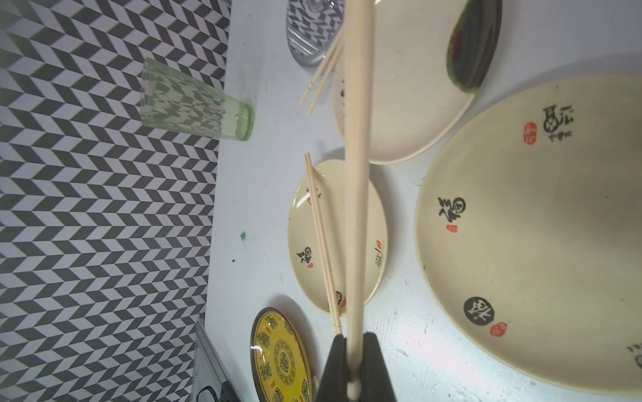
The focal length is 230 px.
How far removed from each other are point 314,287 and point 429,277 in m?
0.143

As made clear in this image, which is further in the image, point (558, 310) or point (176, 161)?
point (176, 161)

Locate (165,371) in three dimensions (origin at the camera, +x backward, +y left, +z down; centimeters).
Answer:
(-60.7, 38.4, 39.8)

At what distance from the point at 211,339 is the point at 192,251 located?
0.195m

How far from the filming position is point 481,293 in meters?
0.146

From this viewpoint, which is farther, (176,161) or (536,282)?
(176,161)

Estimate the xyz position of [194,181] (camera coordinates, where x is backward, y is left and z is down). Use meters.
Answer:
(-0.574, 0.288, -0.040)

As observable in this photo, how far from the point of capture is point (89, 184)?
0.470 meters

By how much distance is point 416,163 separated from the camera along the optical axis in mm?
193

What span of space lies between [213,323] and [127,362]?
20.4 cm

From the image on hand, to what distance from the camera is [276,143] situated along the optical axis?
0.367 m

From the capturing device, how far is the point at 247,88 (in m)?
0.450

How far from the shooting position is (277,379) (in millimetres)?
330

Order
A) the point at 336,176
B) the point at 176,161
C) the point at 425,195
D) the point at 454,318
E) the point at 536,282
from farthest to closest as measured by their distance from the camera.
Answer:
the point at 176,161, the point at 336,176, the point at 425,195, the point at 454,318, the point at 536,282

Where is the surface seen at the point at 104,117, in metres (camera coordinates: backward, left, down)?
(-0.469, 0.382, -0.138)

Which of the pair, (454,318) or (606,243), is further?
(454,318)

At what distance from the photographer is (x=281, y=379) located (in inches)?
12.69

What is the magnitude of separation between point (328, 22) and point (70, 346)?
69.8 cm

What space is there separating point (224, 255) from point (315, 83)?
37.2cm

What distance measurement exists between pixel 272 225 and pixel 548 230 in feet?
1.056

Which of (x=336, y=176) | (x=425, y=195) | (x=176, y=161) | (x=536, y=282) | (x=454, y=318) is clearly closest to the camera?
(x=536, y=282)

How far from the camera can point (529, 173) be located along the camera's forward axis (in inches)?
5.18

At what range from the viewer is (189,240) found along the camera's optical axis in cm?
59.2
